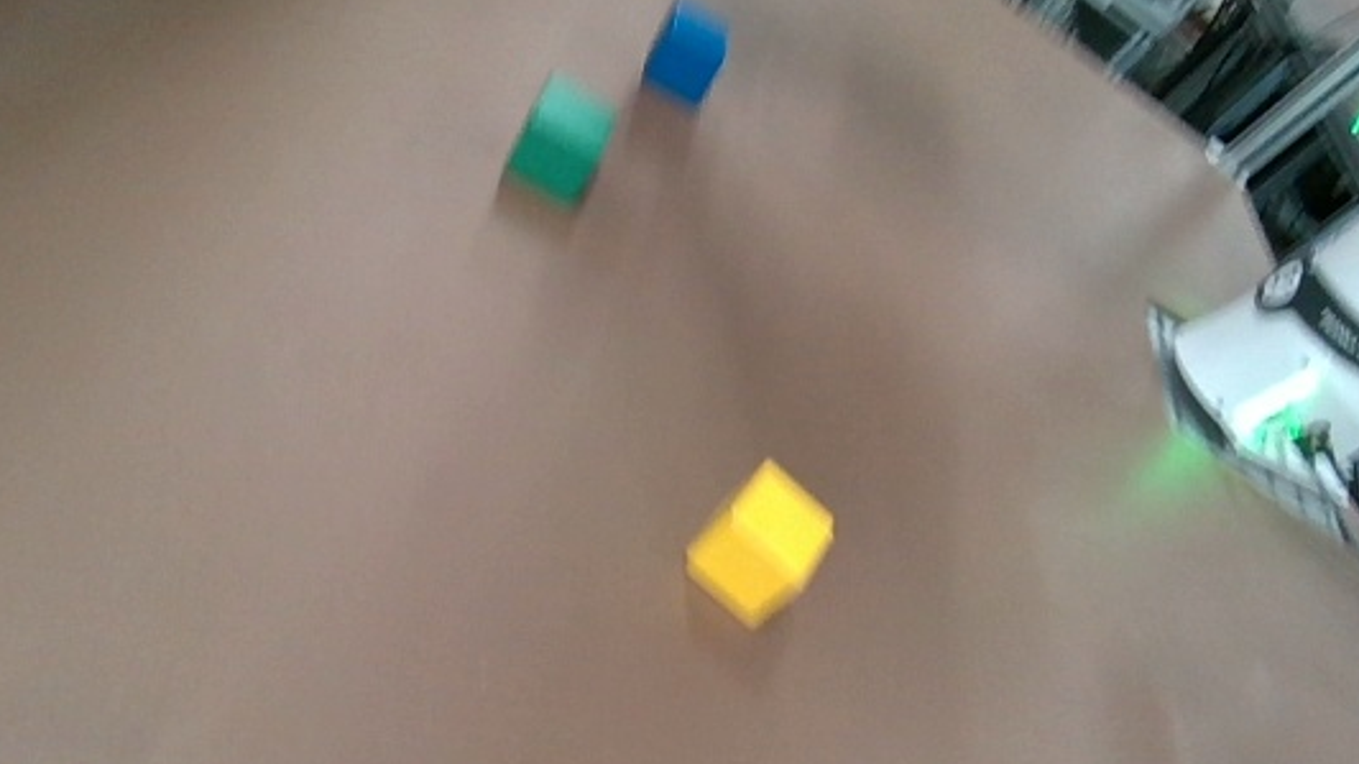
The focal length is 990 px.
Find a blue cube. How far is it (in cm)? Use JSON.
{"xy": [690, 49], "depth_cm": 78.3}
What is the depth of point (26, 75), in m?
0.503
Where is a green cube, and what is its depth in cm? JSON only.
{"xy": [560, 152], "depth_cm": 63.3}
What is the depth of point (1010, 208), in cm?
101.7
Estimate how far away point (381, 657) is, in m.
0.422
